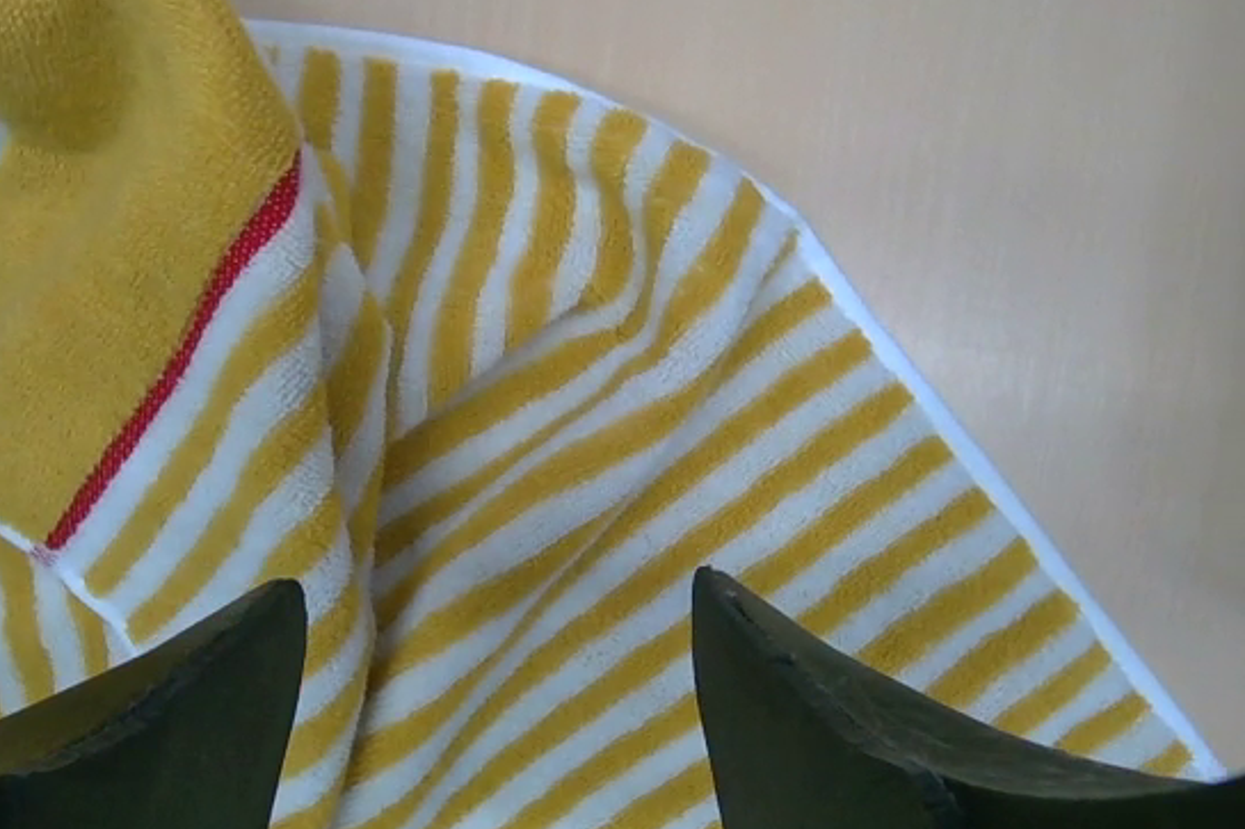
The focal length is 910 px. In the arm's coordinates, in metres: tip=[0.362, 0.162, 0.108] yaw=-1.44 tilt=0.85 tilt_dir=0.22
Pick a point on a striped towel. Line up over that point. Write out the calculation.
Striped towel: at (394, 325)
Going straight down, the gripper lands at: (532, 558)
Error right in the image: about -0.032 m
Error up in the image: about 0.055 m
Image right, in the arm's axes = (cos(yaw), sin(yaw)) = (cos(-1.44), sin(-1.44)) = (0.130, -0.991)
Image up, in the arm's axes = (-sin(yaw), cos(yaw)) = (0.991, 0.130)
Move = error right * image right + error up * image up = -0.032 * (0.130, -0.991) + 0.055 * (0.991, 0.130) = (0.050, 0.039) m
Goal = tip + move = (0.362, 0.162) + (0.050, 0.039) = (0.412, 0.201) m
Length of the move = sqrt(0.050^2 + 0.039^2) = 0.063 m
Lined up already (within 0.02 m)? 0.063 >= 0.02, so no
